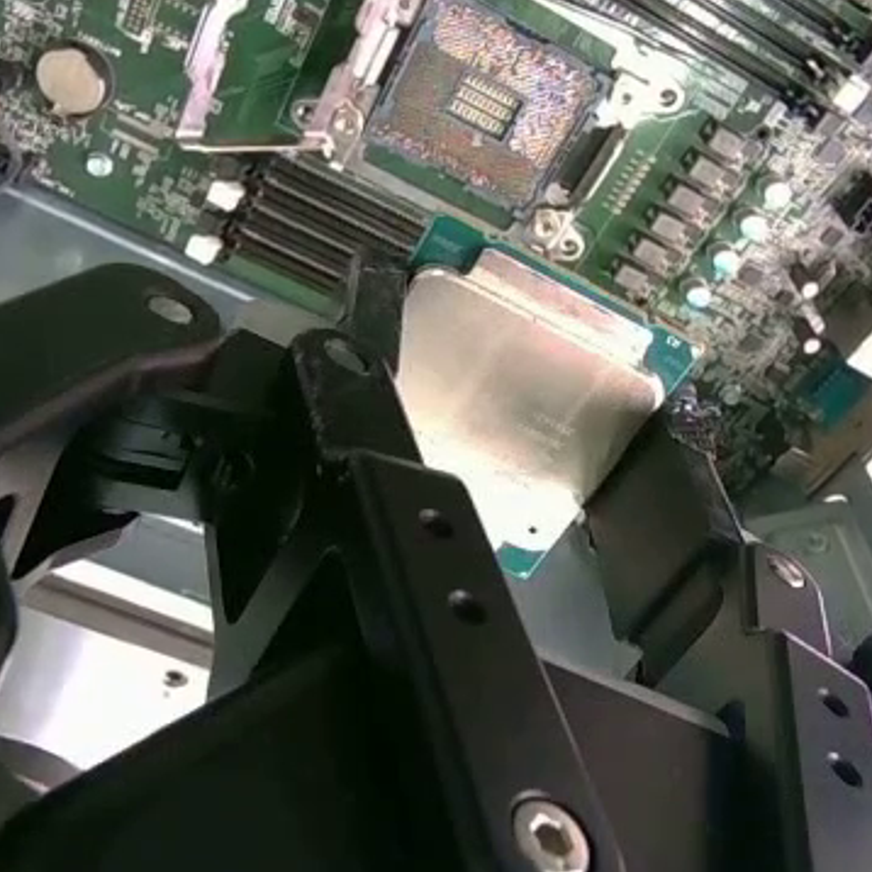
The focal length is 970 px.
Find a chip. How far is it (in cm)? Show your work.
Pixel: (483, 103)
Opposite edges: (400, 63), (568, 145)
Span in the image = sqrt((568 - 400)**2 + (145 - 63)**2) = 187 px
Actual span ~ 5.6 cm
Depth = focal length * actual span / span in the image = 970 * 5.6 / 187 = 29.0 cm
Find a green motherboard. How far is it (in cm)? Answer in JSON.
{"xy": [705, 79], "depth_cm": 28.4}
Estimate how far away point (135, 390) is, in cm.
9.7
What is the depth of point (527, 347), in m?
0.145
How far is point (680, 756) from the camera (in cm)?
8.8
